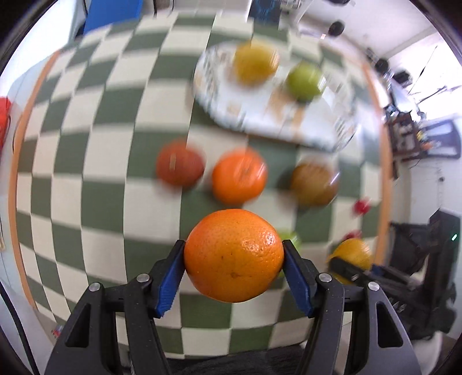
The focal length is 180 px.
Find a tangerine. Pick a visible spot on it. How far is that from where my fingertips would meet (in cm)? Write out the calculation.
Where the fingertips would meet: at (232, 241), depth ≈ 13.1 cm
Tangerine: at (240, 176), depth ≈ 18.9 cm
Ahead = object depth - fingertip depth = 18.9 - 13.1 = 5.8 cm
Right of the fingertips ≈ 0.8 cm
Down from the fingertips ≈ -5.6 cm
Distance = √(ahead² + right² + down²) = √(5.8² + 0.8² + (-5.6)²) = 8.1 cm
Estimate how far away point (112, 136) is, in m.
0.202
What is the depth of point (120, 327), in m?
0.195
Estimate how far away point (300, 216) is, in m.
0.252
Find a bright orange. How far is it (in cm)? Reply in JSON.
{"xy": [234, 255], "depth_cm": 8.7}
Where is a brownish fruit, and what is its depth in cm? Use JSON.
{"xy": [315, 183], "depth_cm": 19.9}
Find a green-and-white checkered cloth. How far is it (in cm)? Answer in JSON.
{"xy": [87, 179], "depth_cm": 19.4}
